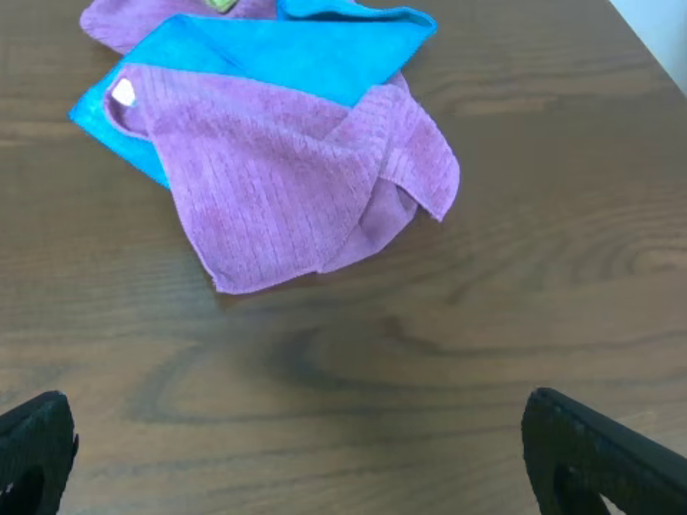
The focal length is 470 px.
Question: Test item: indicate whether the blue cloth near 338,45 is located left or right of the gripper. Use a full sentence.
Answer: For alignment with the blue cloth near 338,45, the direction of travel is right.

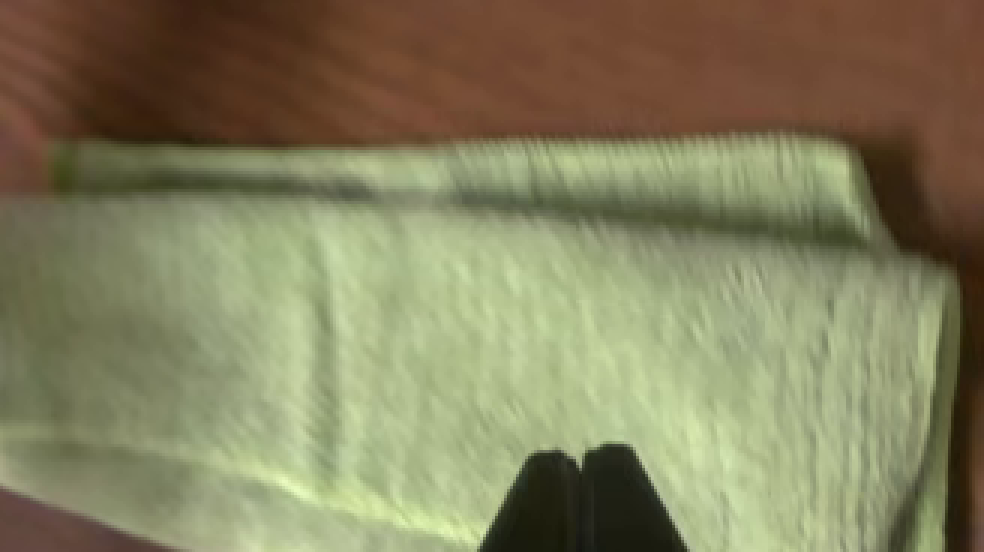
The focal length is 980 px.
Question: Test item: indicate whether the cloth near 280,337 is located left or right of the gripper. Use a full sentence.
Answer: For alignment with the cloth near 280,337, the direction of travel is left.

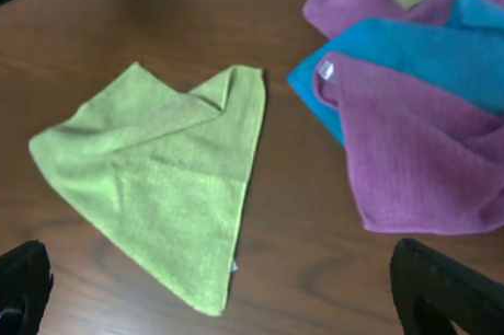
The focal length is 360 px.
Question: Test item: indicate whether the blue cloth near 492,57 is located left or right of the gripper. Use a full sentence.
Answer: For alignment with the blue cloth near 492,57, the direction of travel is right.

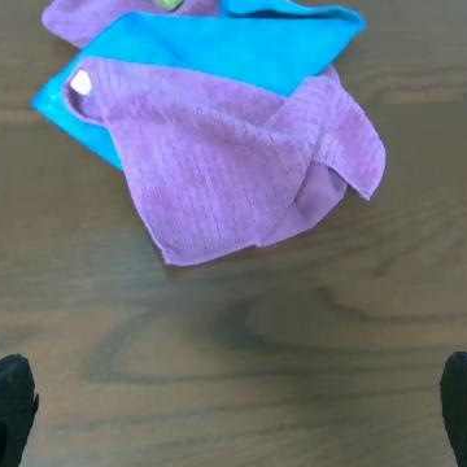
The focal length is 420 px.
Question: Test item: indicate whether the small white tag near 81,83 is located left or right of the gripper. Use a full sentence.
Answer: For alignment with the small white tag near 81,83, the direction of travel is left.

